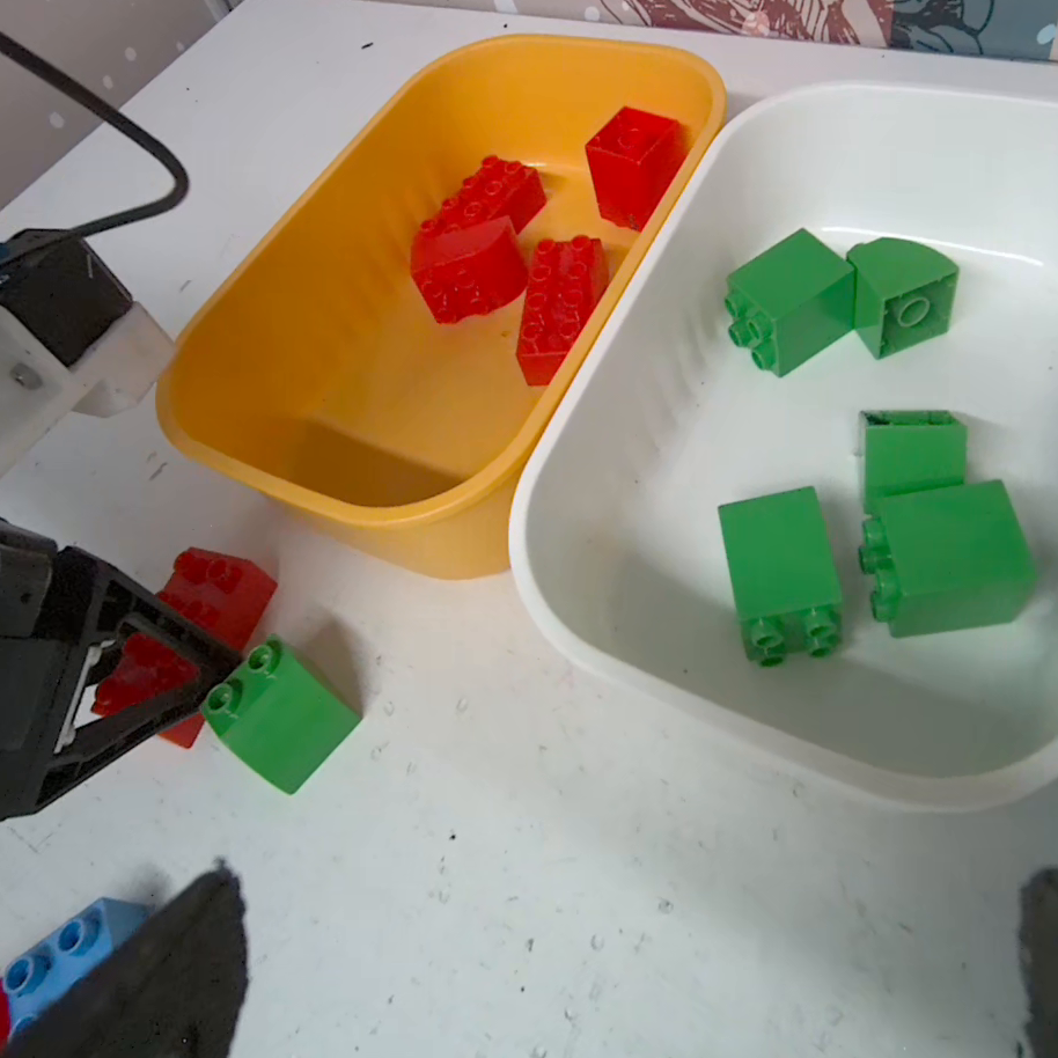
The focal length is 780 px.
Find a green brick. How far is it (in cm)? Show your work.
Location: (787, 587)
Opposite edges: (732, 587), (835, 568)
Size in the image = √((835 − 732)² + (587 − 568)²) = 105 px
Physical size ≈ 3.1 cm
Distance from the camera = focal length × physical size / size in the image = 780 × 3.1 / 105 = 23.0 cm
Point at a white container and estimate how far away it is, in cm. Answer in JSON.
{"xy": [1049, 197], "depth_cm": 29.8}
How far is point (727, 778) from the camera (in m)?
0.242
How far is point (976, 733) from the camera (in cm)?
23.2
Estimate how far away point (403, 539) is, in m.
0.252
